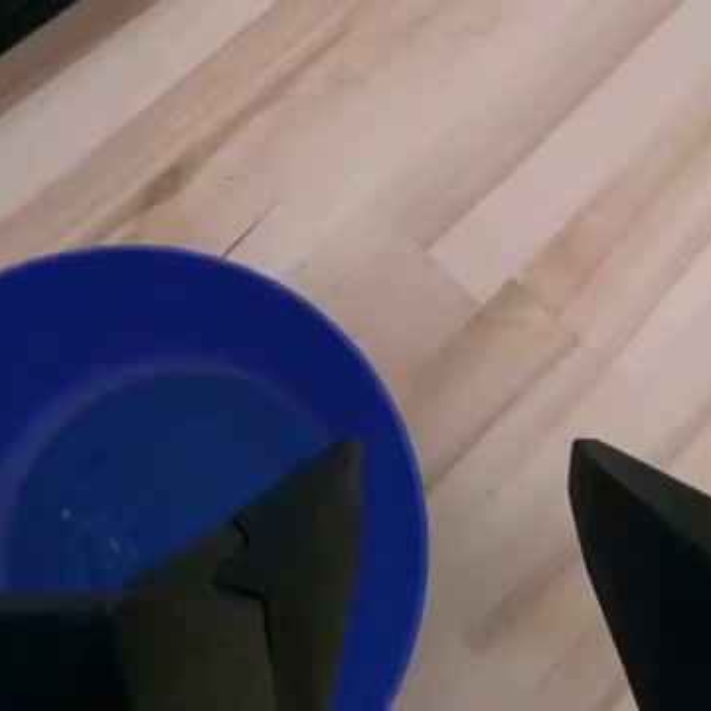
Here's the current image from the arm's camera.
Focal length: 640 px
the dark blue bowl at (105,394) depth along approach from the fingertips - 5 centimetres
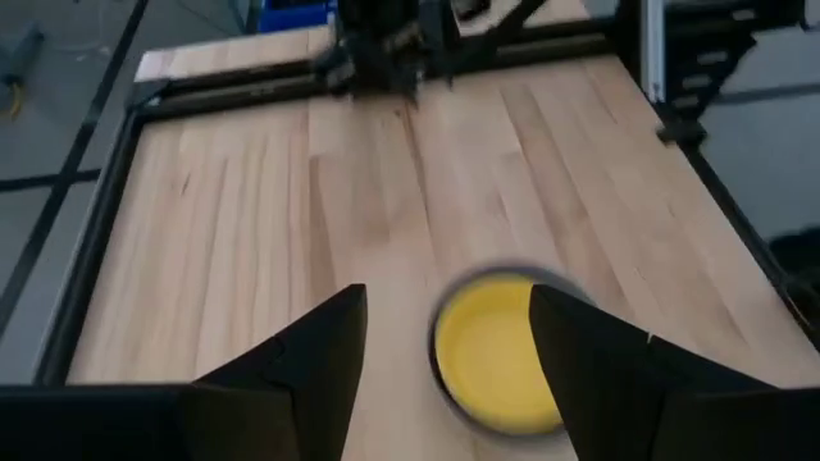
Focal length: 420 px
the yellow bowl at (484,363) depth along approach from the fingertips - 20 centimetres
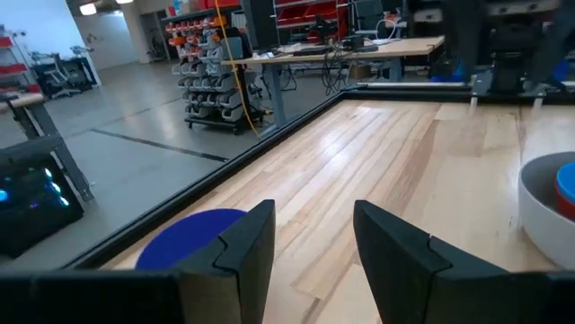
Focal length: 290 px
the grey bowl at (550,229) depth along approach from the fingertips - 10 centimetres
